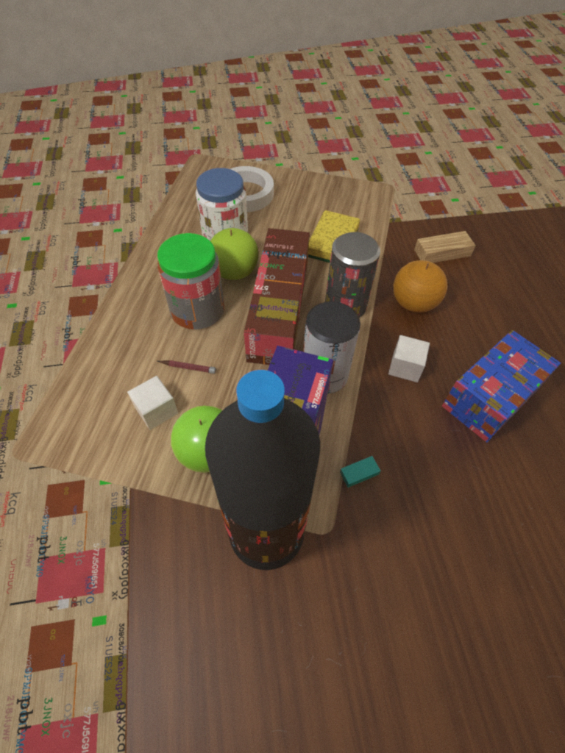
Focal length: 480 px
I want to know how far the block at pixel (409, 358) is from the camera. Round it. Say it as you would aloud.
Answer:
Sixty-five centimetres.
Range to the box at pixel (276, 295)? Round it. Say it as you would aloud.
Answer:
Sixty-seven centimetres.
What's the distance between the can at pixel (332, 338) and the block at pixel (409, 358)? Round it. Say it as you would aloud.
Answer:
Fourteen centimetres.
